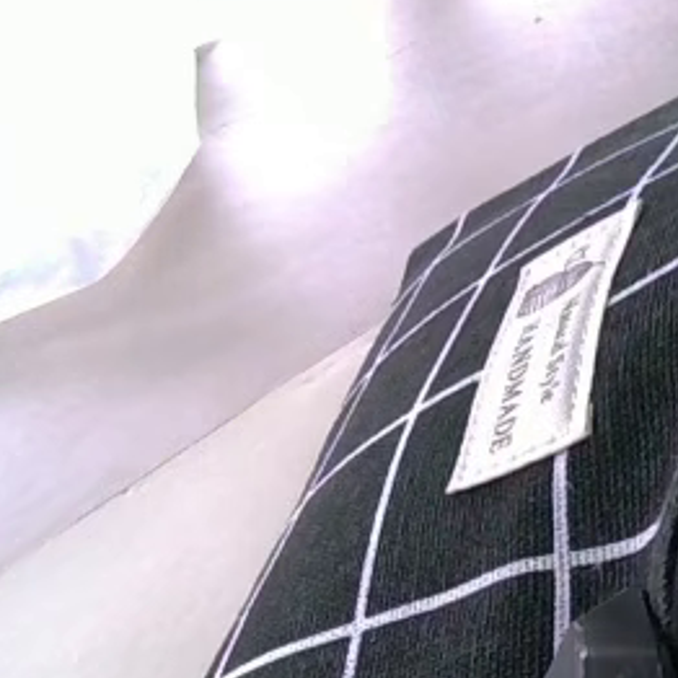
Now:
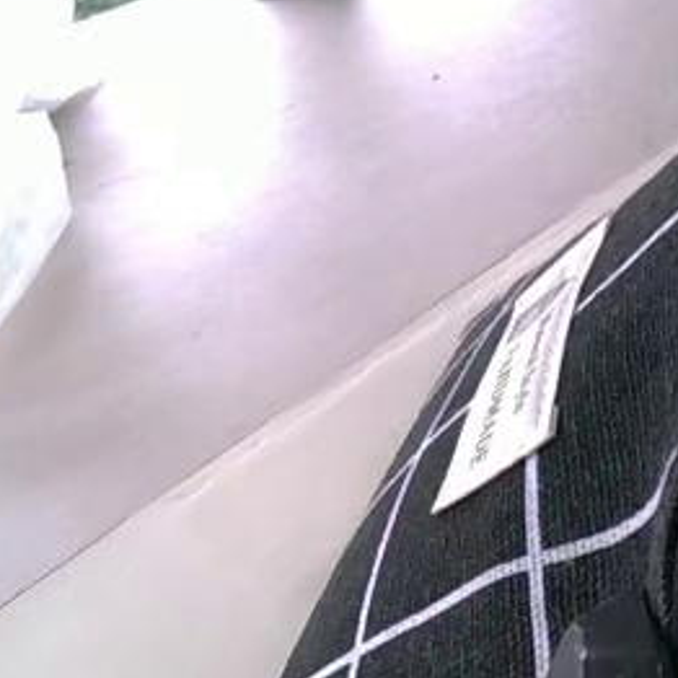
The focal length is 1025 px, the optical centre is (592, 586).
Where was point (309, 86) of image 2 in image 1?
[417, 33]
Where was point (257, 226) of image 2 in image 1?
[371, 154]
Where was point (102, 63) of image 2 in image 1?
[222, 21]
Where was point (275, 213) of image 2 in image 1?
[388, 142]
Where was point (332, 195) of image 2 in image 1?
[441, 124]
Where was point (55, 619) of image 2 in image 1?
[193, 484]
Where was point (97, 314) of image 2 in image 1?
[224, 232]
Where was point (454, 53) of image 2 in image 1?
out of view
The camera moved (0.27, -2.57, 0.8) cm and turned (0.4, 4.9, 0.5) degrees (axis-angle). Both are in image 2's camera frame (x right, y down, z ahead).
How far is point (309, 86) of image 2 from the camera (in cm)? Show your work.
Same point in image 1: (417, 33)
Lens distortion: too large to triangulate
Estimated depth ≈ 39.8 cm
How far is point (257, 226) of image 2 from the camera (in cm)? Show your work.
Same point in image 1: (371, 154)
Lens distortion: small
Corrected for the turn = (371, 154) rotated by (-0.4, -4.9, -0.5) degrees = (274, 155)
Disparity in y = 155 - 226 = -71 px
Pixels from centre = 155 - 586 = -431 px
Depth = (focal length * move down - pixels from centre * move ahead) / disparity = (1025 * (-2.57) - (-431) * 0.8) / (-71) = (-2634.25 - (-344.8)) / (-71) = -2289.45 / (-71) = 32.2 cm
